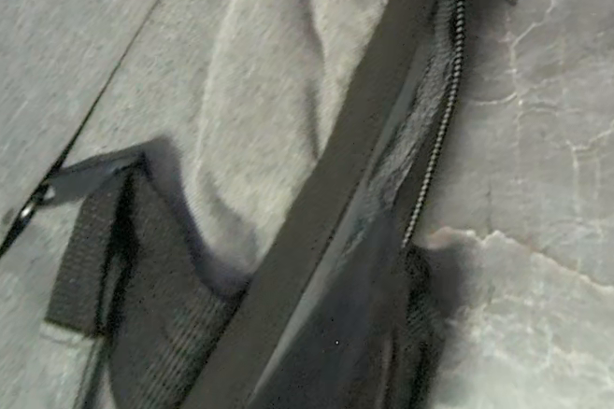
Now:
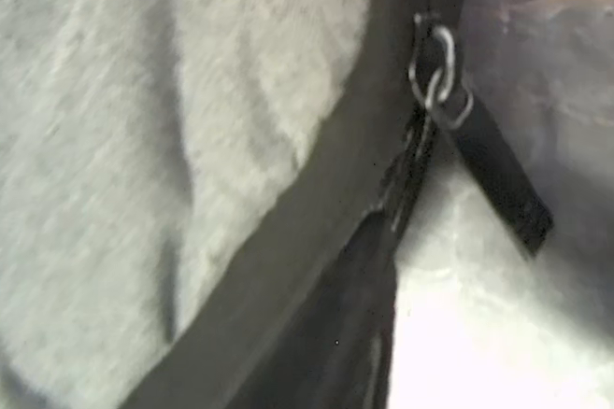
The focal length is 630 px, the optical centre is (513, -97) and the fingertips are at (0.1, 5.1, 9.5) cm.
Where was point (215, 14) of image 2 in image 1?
out of view
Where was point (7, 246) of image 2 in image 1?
[212, 115]
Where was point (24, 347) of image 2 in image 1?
[226, 177]
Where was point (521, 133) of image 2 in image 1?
out of view
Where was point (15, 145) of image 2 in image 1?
[211, 60]
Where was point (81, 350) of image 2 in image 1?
[262, 170]
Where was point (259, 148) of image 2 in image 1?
out of view
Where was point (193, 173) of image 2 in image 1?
[322, 36]
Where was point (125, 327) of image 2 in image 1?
[288, 147]
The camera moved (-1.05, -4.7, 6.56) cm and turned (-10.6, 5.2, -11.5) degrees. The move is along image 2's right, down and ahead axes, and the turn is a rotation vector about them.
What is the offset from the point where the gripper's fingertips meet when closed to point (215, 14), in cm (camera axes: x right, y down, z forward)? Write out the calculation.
Match in image 1: out of view, so can't triangulate
Depth by eye ≈ 10.7 cm
Right of the camera = (x − centre x) × depth ÷ focal length = (215 − 513) × 10.7 ÷ 630 = -5.1 cm
Down from the camera = (y − centre y) × depth ÷ focal length = (14 − (-97)) × 10.7 ÷ 630 = 1.9 cm
From the fingertips = (right, down, depth) − fingertips = (-5.1, 1.9, 10.7) − (0.1, 5.1, 9.5) = (-5.2, -3.2, 1.2) cm
Would closing now pinch that exact spot? no
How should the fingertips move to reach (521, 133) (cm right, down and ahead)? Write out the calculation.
Match in image 1: out of view, so can't triangulate
Depth by eye ≈ 10.8 cm
Right of the camera ≈ 0.1 cm
Down from the camera ≈ 3.7 cm
From the fingertips = (right, down, depth) − fingertips = (0.1, 3.7, 10.8) − (0.1, 5.1, 9.5) = (0.0, -1.4, 1.3) cm
Would closing now pinch that exact spot? no
